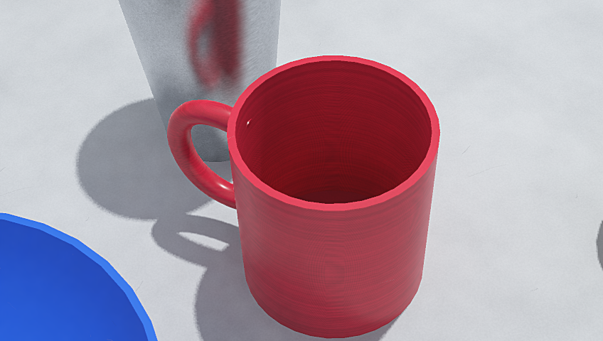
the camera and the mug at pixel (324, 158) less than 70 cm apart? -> Yes
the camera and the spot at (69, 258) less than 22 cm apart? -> No
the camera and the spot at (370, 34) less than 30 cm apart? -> No
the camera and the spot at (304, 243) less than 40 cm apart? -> Yes
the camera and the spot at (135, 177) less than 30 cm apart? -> No
